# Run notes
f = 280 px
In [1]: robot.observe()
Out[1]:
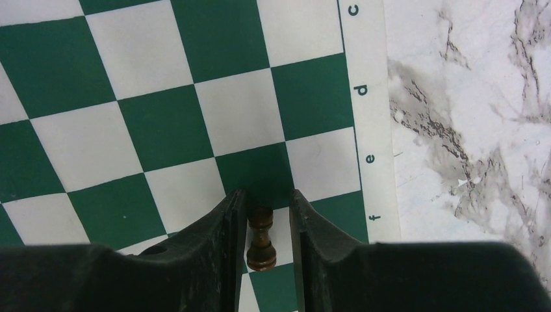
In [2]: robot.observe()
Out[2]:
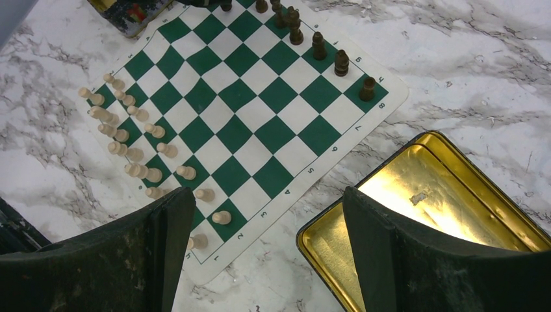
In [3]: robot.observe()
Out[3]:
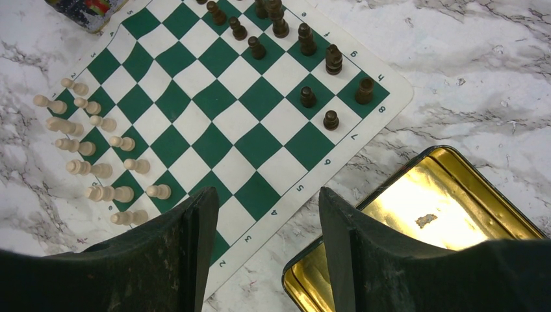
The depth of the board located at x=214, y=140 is 12.1 inches.
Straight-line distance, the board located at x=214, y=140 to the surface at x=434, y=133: 8.7 inches.
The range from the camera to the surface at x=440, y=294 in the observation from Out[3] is 1.7 inches.
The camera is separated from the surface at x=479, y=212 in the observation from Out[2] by 11.0 inches.
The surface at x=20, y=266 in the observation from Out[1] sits 1.3 inches from the camera.
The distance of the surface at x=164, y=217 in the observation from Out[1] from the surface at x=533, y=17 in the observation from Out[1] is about 8.5 inches.
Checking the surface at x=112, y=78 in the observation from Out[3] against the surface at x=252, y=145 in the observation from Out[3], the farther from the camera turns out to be the surface at x=112, y=78 in the observation from Out[3].
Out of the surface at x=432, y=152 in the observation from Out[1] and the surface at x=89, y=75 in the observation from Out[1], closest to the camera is the surface at x=89, y=75 in the observation from Out[1].
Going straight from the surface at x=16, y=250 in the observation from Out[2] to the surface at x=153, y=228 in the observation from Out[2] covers 16.2 inches.
